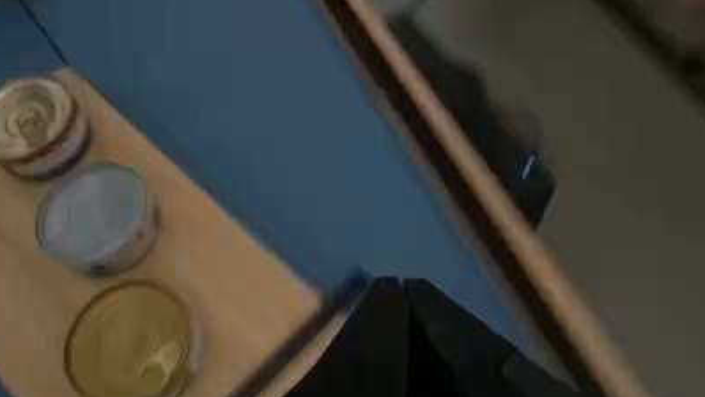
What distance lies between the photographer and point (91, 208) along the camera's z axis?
0.433 m

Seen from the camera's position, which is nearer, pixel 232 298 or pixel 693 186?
pixel 232 298

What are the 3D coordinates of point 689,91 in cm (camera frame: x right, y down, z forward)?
(86.1, -27.4, 147.2)

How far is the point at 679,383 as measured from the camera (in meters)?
1.139

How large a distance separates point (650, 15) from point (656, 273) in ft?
2.564

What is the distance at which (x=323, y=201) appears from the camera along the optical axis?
0.506 meters

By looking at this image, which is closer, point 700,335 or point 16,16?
point 16,16

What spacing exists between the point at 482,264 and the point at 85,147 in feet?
1.154

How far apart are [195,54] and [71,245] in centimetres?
26.7

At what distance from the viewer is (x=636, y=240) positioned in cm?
128.9

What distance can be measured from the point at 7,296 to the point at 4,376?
0.061 metres

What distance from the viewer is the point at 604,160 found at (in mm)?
1394

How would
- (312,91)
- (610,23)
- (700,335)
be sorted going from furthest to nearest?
(610,23), (700,335), (312,91)

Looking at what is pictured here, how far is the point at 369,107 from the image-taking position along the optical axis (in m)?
0.553

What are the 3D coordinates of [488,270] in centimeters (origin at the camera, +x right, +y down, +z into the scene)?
(10.8, 5.7, 46.3)

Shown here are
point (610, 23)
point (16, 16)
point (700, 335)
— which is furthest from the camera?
point (610, 23)

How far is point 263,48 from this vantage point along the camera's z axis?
1.971 feet

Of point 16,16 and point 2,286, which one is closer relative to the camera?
point 2,286

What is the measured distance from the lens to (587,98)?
4.879ft

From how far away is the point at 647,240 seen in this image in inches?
50.69

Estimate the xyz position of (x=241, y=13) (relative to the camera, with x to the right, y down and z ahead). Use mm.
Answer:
(-121, -201, 629)

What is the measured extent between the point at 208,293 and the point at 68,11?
424mm

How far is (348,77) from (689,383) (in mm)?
1005
